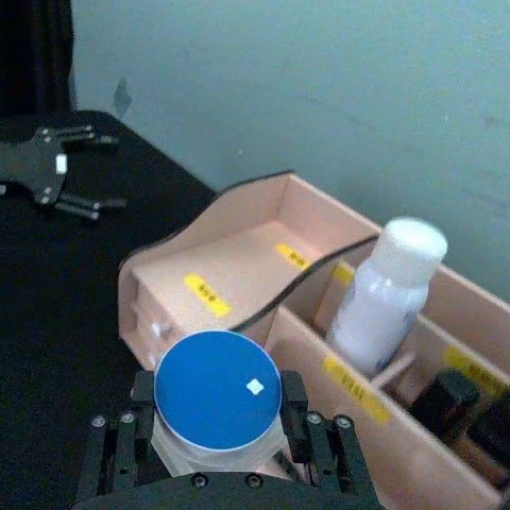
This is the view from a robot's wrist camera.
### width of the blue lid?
0.046 meters.

